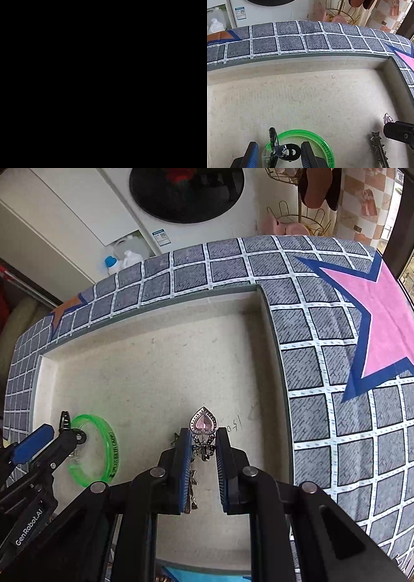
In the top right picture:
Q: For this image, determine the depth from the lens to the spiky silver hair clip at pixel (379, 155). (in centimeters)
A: about 15.6 centimeters
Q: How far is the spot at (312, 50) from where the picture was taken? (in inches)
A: about 9.4 inches
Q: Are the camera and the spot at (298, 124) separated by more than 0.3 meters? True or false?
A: false
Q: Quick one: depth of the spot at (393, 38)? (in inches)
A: about 12.7 inches
